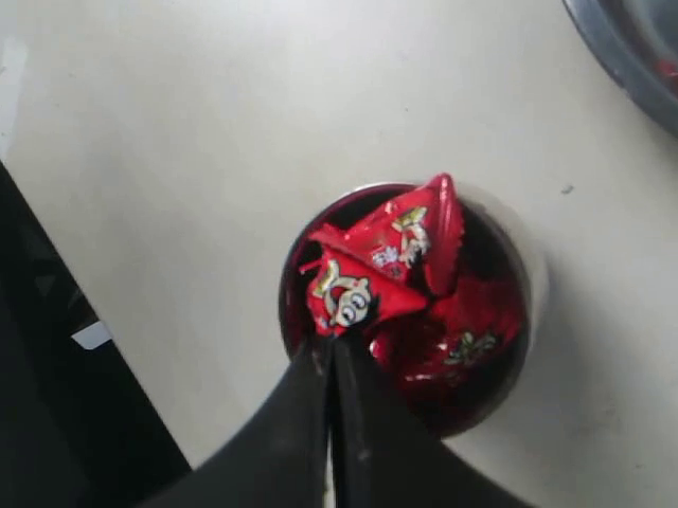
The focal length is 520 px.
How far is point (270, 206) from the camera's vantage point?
0.769ft

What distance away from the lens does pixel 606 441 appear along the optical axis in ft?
0.605

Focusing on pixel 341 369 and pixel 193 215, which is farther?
pixel 193 215

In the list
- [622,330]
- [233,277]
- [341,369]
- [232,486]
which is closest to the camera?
[232,486]

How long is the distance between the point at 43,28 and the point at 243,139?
5.65 inches

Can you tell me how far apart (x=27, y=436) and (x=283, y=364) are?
24.6 centimetres

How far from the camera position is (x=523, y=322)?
4.82 inches

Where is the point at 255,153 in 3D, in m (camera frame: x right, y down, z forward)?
(-0.037, -0.036, 0.237)

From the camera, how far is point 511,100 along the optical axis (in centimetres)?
19.5

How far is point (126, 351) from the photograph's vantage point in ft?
0.878

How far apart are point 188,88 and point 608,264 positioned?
19.6cm

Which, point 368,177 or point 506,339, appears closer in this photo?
point 506,339

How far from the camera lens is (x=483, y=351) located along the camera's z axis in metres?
0.124

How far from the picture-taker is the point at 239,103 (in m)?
0.240

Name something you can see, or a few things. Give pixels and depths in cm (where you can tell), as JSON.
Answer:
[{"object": "red candy", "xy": [355, 300], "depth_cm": 10.9}, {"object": "cup", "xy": [535, 291]}]

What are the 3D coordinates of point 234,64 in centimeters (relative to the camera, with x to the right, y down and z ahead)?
(-4.7, -7.7, 24.1)

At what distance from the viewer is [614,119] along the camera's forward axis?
18.3 cm

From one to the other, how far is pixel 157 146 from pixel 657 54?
0.696 ft
